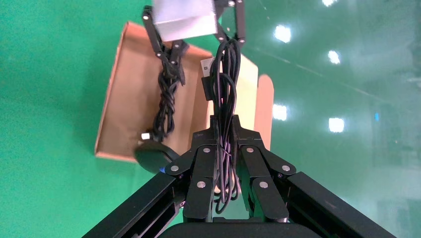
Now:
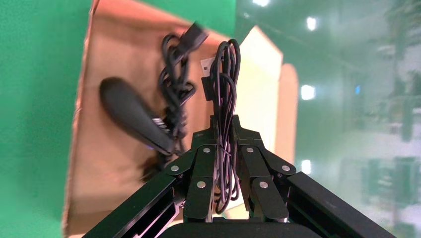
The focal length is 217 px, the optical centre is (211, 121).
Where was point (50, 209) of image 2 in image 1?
[96, 146]
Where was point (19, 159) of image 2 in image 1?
[84, 114]
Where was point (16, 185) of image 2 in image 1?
[81, 128]
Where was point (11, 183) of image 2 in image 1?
[79, 126]
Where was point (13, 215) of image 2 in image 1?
[78, 144]
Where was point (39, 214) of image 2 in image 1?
[90, 147]
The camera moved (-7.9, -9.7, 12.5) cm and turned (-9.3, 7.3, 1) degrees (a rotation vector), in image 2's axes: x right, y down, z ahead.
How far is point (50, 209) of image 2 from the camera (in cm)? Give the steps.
Same point in image 1: (96, 146)
Lens distortion: small
With the camera's turn undone = (96, 146) rotated by (9.3, -7.3, -1) degrees = (59, 114)
Shift in y = 114 - 209 = -95 px
Pixels from centre = 114 - 121 = -7 px
Depth = (focal length * move down - pixels from centre * move ahead) / shift = (217 * (-9.7) - (-7) * 12.5) / (-95) = (-2104.9 - (-87.5)) / (-95) = -2017.4 / (-95) = 21.2 cm
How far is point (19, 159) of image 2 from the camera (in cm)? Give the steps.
Same point in image 1: (84, 114)
Lens distortion: small
With the camera's turn undone = (84, 114) rotated by (9.3, -7.3, -1) degrees = (40, 79)
Shift in y = 79 - 159 = -80 px
Pixels from centre = 79 - 121 = -42 px
Depth = (focal length * move down - pixels from centre * move ahead) / shift = (217 * (-9.7) - (-42) * 12.5) / (-80) = (-2104.9 - (-525)) / (-80) = -1579.9 / (-80) = 19.7 cm
